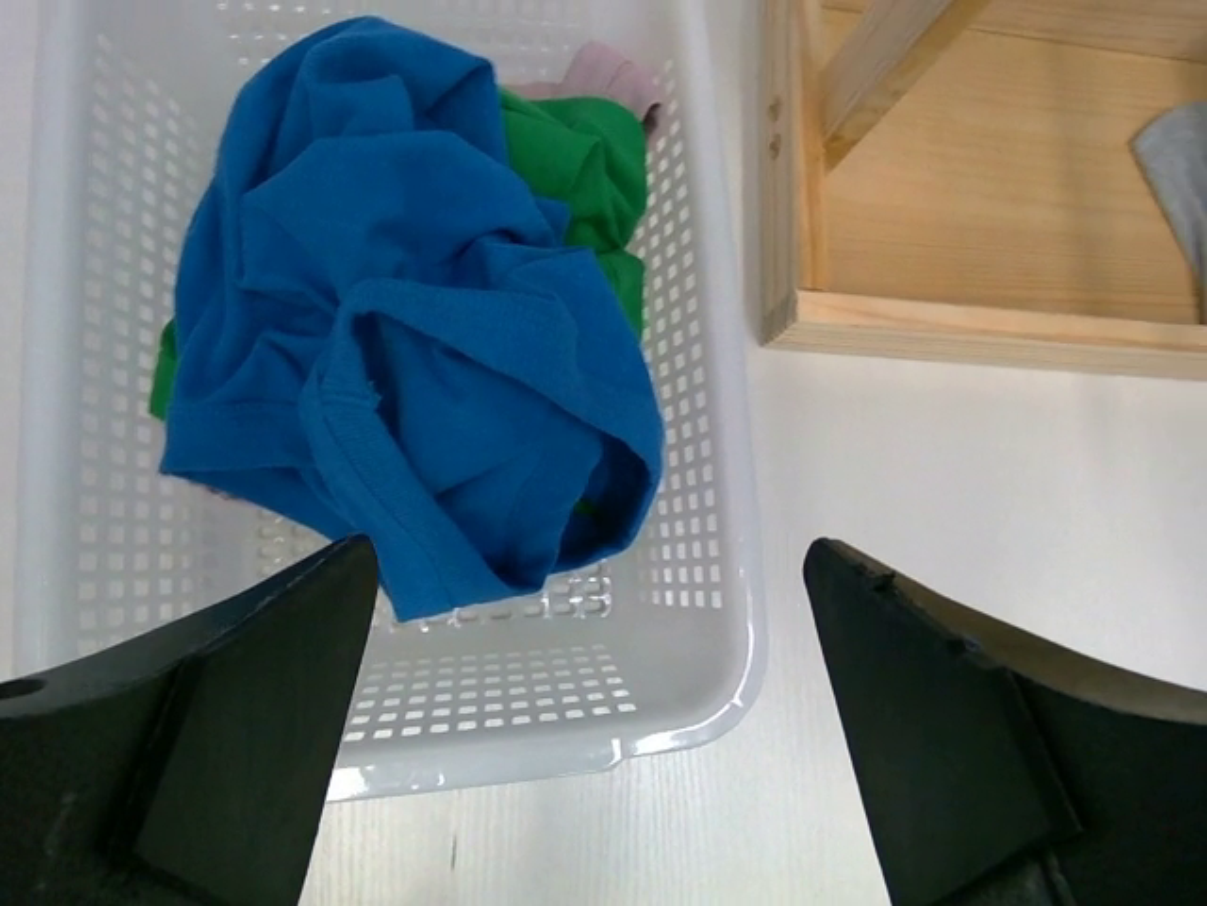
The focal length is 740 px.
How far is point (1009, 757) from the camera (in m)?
0.077
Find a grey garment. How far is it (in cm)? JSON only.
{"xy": [1172, 150], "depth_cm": 46.8}
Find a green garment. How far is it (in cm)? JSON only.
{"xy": [576, 150], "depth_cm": 29.9}
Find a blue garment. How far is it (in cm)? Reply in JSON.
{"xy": [417, 376], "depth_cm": 24.3}
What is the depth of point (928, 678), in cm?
9.6
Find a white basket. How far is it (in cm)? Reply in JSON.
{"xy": [634, 659], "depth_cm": 33.3}
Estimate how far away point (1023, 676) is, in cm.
7.7
